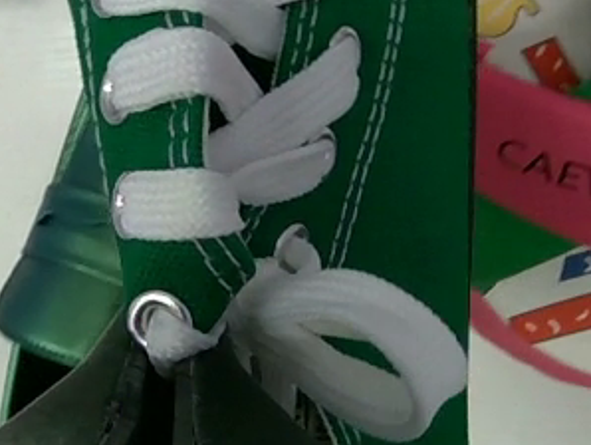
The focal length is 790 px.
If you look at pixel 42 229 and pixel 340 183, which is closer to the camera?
pixel 340 183

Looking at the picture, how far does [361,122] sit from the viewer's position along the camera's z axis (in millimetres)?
137

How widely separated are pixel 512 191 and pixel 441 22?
0.368ft

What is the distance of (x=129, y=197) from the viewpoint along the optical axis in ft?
0.393

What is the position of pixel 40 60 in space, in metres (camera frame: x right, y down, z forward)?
(-0.122, -0.078, 0.364)

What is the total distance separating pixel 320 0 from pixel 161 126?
0.035 metres

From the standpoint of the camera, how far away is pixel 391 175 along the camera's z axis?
0.141 meters

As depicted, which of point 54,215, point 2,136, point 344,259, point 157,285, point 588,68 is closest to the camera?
point 157,285

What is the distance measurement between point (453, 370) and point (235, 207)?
0.153 feet

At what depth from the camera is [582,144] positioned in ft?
0.718

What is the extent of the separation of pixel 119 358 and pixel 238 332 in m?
0.028

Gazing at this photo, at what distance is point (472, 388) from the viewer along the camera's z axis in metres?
0.336

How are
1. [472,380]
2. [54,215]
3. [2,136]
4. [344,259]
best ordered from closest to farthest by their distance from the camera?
[344,259]
[54,215]
[472,380]
[2,136]

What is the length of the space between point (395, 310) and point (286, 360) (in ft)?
0.065

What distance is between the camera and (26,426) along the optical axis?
0.272 feet

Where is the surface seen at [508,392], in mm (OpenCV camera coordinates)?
(85, 69, 331)

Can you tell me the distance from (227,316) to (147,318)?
0.044 ft

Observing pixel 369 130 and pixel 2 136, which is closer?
pixel 369 130

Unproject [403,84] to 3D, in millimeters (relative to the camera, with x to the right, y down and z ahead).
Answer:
(18, -24, 138)

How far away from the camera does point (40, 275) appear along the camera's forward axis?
28.9 cm

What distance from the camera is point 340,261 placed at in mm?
143

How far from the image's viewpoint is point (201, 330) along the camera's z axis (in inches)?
4.58

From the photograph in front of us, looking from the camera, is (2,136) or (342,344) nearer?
(342,344)
